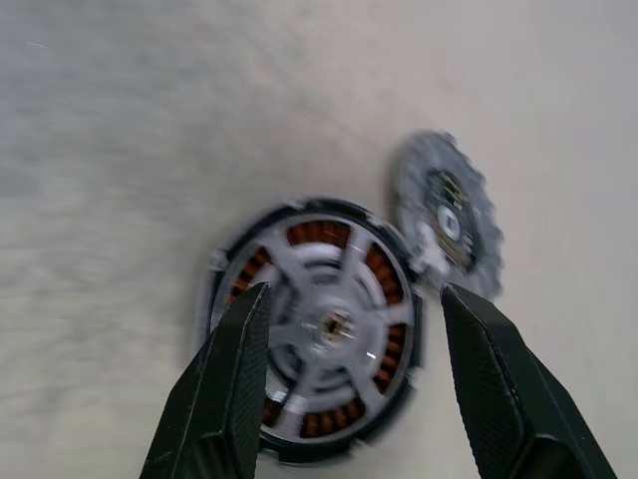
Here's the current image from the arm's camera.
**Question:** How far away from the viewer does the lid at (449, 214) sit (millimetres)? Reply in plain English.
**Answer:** 190 millimetres, roughly.

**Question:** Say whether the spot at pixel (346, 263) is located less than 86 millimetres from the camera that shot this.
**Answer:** Nope

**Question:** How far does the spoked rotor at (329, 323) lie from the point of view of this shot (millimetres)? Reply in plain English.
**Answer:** 130 millimetres or so.

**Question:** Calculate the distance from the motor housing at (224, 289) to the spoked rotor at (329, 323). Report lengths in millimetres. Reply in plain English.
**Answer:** I'd say 36 millimetres.

